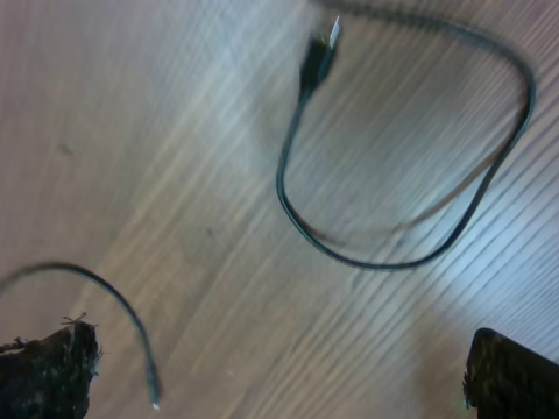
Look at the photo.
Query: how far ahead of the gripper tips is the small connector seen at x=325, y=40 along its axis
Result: 166mm
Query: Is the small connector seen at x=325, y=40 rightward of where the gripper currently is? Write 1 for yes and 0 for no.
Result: 1
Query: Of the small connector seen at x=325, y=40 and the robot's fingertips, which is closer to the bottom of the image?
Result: the robot's fingertips
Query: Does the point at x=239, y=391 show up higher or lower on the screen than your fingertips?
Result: lower
